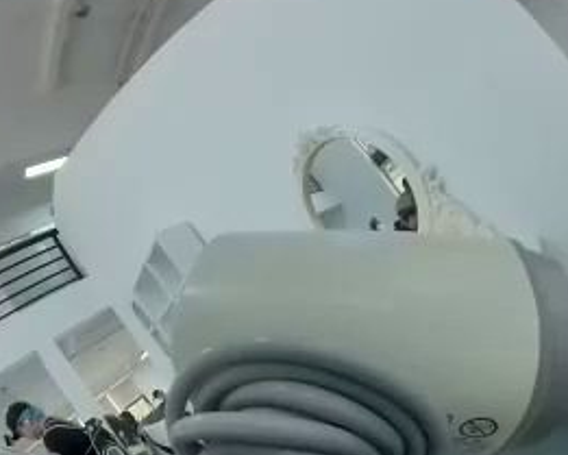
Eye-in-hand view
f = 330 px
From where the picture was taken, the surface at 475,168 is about 1.14 m away.
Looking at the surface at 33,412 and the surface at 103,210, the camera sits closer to the surface at 33,412.
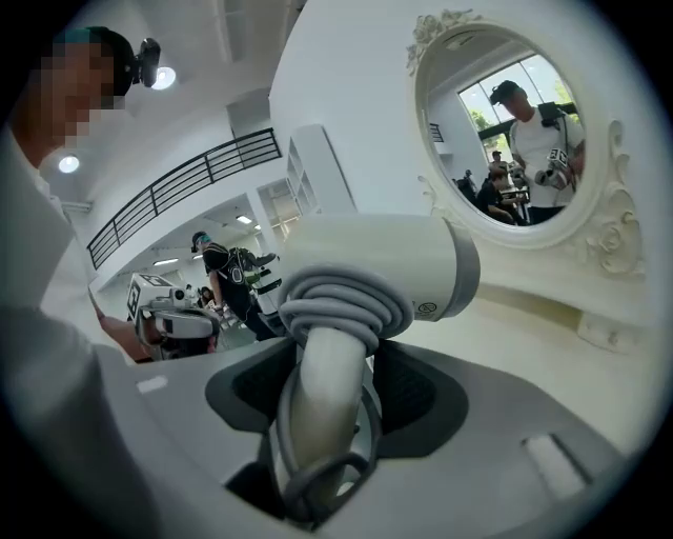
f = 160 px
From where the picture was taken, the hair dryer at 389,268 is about 0.08 m away.
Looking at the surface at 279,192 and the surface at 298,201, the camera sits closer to the surface at 298,201.
